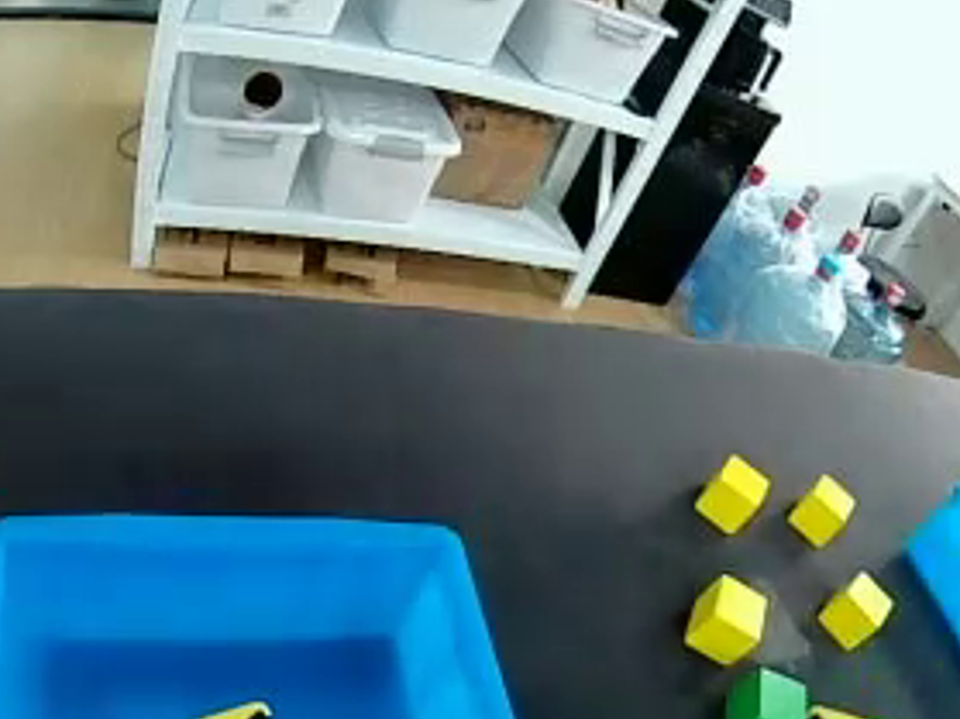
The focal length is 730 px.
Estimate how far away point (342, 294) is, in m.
1.57
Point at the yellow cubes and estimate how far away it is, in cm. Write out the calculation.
Location: (727, 620)
Endpoints: (708, 659), (745, 585)
Apparent size = √((745 − 708)² + (659 − 585)²) = 83 px
Real size ≈ 4.3 cm
Depth = focal length × real size ÷ apparent size = 730 × 4.3 ÷ 83 = 37.8 cm
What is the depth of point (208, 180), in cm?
132.7
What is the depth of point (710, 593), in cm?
36.5
